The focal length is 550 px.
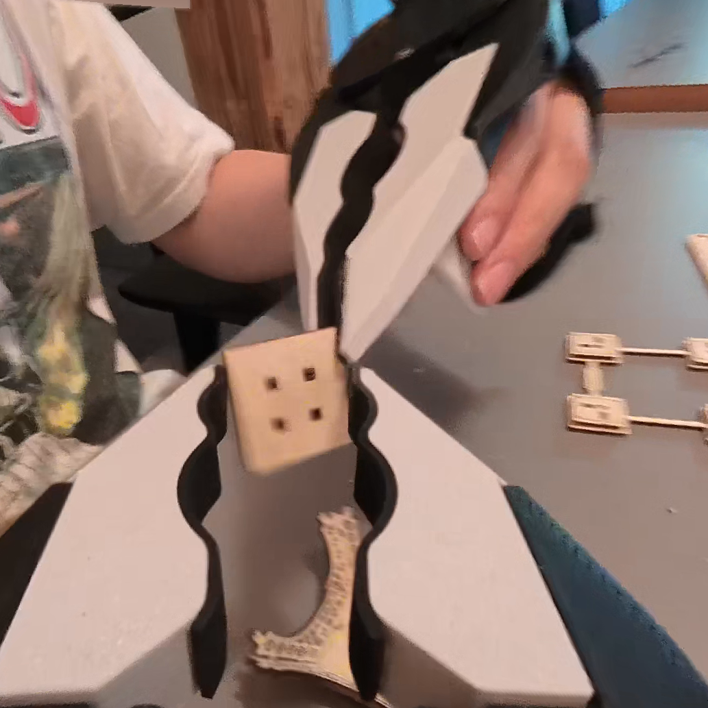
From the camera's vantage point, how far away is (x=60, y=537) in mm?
74

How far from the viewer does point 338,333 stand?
0.148m

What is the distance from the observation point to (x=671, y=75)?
731 mm

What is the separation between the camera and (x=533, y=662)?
6.5 cm

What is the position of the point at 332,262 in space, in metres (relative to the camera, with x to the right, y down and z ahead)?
(-0.008, -0.024, 0.159)

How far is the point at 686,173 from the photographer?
0.550 meters

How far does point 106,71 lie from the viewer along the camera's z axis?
1.257 feet

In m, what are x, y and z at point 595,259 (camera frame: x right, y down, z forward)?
(0.170, -0.062, 0.440)

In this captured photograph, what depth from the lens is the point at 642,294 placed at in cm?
39.4

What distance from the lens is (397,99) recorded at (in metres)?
0.209

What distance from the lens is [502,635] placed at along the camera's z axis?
0.068 metres

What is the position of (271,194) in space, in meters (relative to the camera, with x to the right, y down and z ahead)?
(-0.065, -0.112, 0.417)
